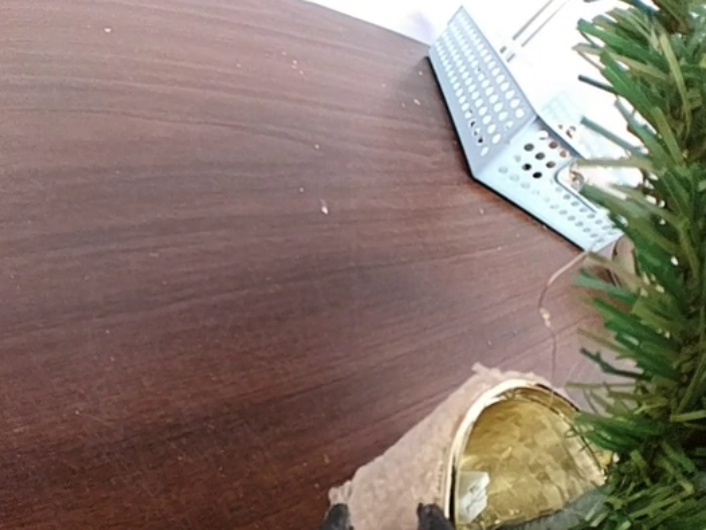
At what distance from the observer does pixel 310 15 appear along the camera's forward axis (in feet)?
1.33

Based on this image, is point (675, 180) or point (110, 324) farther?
point (110, 324)

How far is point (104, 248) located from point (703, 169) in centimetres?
18.5

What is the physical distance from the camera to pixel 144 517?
0.11 metres

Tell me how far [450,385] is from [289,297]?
91 mm

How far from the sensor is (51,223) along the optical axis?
146 mm

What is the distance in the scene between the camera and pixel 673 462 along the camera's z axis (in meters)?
0.08

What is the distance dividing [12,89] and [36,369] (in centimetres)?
14.2

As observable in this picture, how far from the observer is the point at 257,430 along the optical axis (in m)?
0.15

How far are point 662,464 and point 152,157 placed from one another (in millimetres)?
224

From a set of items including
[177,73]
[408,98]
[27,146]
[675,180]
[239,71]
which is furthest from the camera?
[408,98]

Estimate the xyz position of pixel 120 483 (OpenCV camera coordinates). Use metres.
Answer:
(-0.071, 0.064, 0.113)

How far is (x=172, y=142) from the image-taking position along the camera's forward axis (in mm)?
205

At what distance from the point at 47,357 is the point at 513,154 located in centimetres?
33.9

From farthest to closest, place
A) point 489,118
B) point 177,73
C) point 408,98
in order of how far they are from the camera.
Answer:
point 408,98, point 489,118, point 177,73

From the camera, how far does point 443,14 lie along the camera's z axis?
571 millimetres

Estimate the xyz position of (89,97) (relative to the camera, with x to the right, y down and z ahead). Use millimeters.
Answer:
(-132, -85, 190)

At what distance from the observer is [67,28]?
0.682 ft

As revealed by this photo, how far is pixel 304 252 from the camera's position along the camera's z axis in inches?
8.33

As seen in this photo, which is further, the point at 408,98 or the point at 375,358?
the point at 408,98

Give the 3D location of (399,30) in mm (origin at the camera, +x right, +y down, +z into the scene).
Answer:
(60, -327, 569)

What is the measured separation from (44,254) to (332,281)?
4.97 inches

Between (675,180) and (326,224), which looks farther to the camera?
(326,224)
